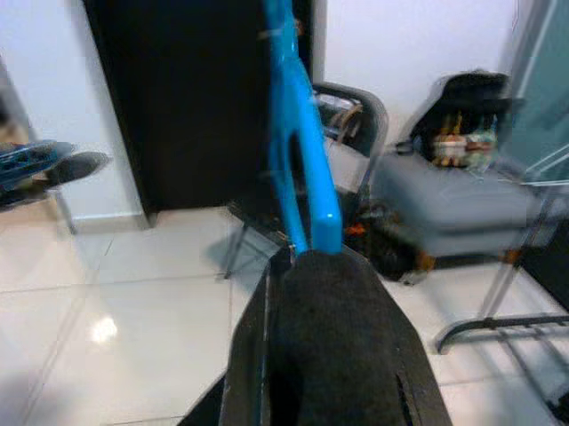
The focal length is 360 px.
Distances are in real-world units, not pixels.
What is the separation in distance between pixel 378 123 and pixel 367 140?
5.8 cm

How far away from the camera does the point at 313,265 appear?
76mm

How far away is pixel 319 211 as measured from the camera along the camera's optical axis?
79 millimetres

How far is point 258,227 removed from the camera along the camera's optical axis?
3.613ft

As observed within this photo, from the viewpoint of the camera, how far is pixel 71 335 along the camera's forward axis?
1224 millimetres

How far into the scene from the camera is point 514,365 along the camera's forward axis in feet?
3.621

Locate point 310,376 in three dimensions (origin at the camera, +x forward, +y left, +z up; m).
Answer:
(0.061, -0.004, -0.029)

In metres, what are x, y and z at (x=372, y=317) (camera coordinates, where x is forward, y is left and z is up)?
(0.067, -0.016, -0.021)

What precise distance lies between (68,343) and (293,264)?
1.405 meters

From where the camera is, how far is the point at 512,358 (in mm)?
1121

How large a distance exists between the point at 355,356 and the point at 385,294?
2.0cm

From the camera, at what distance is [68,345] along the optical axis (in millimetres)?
1189

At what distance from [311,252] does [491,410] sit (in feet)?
3.985

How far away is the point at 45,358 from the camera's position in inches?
45.19

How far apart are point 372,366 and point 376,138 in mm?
1075

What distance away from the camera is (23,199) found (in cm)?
34.0

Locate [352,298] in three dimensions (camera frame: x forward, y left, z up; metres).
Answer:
(0.070, -0.013, -0.018)
